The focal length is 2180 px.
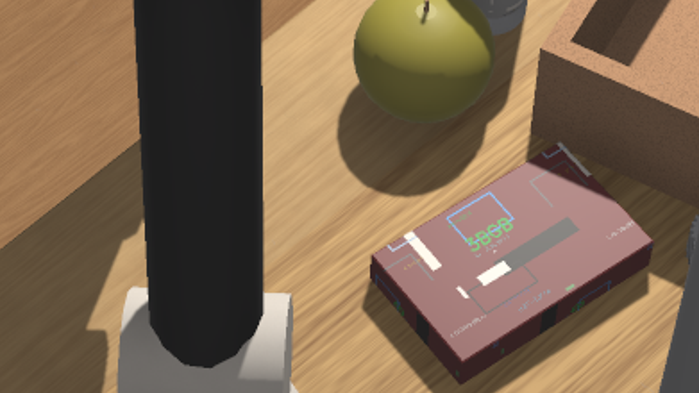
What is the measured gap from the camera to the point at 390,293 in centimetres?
110.7

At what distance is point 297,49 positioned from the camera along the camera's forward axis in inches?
47.52

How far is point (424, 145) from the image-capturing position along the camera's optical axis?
1.170 m

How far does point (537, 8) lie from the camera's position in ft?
4.016

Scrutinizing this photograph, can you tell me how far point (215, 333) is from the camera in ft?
3.098

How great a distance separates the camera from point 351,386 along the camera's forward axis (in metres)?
1.088

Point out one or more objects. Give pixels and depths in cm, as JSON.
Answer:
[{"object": "box", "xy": [510, 261], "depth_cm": 110.1}]

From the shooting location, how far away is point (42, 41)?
2025mm

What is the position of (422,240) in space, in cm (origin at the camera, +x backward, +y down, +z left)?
(-110.8, 2.2, -3.7)

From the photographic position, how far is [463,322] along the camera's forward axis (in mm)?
1081
